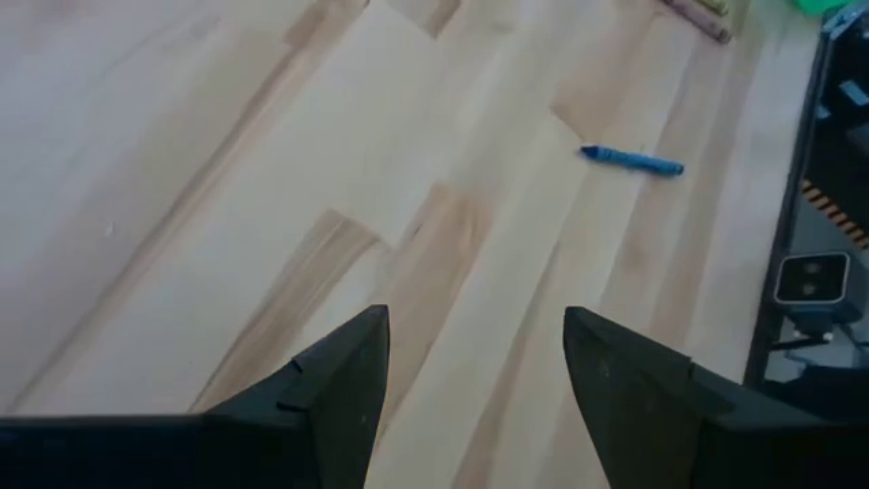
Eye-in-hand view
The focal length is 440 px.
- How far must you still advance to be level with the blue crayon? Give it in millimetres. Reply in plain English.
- Something like 220 mm.
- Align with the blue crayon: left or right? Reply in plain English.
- Right, judging by the image.
